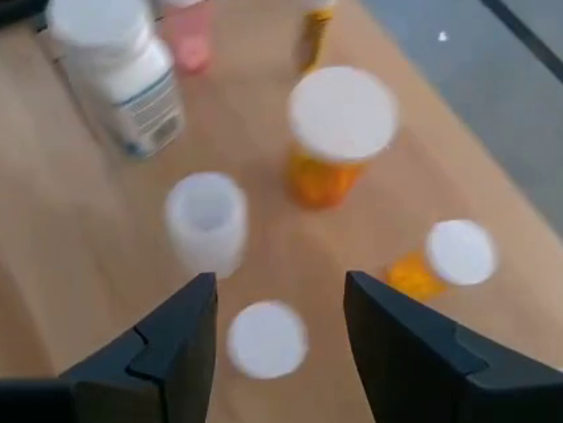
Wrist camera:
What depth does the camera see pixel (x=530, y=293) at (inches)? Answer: approx. 9.2 in
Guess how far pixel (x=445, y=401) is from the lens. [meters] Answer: approx. 0.066 m
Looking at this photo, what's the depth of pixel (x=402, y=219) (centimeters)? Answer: approx. 24.4 cm
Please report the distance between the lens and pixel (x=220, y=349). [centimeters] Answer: approx. 20.5 cm
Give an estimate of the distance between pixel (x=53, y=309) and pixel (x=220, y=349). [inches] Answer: approx. 8.3 in
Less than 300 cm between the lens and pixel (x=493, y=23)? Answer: yes
